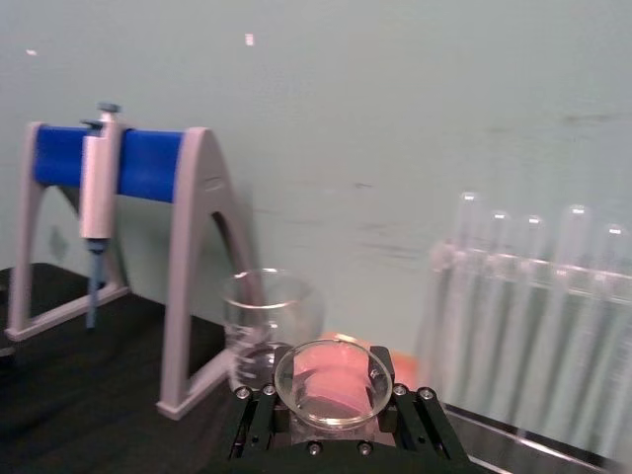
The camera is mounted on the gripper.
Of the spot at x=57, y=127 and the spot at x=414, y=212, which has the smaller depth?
spot at x=414, y=212
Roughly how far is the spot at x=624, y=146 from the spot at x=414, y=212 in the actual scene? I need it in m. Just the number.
0.161
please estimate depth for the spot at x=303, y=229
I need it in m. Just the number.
0.433
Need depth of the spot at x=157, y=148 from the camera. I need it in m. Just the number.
0.380
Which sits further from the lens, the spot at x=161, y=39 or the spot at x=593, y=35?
spot at x=161, y=39
